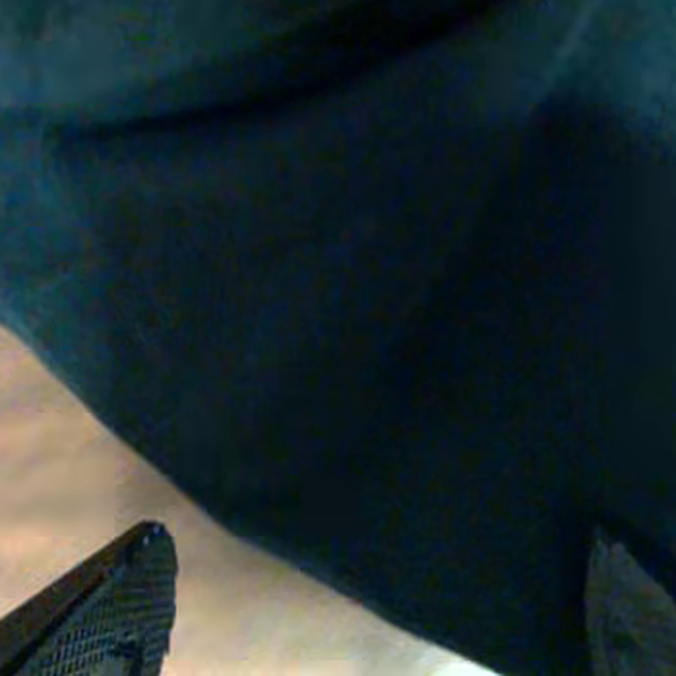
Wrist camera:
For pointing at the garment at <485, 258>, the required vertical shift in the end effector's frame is up.
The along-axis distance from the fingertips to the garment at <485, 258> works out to 0.7in.
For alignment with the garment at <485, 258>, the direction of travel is right.
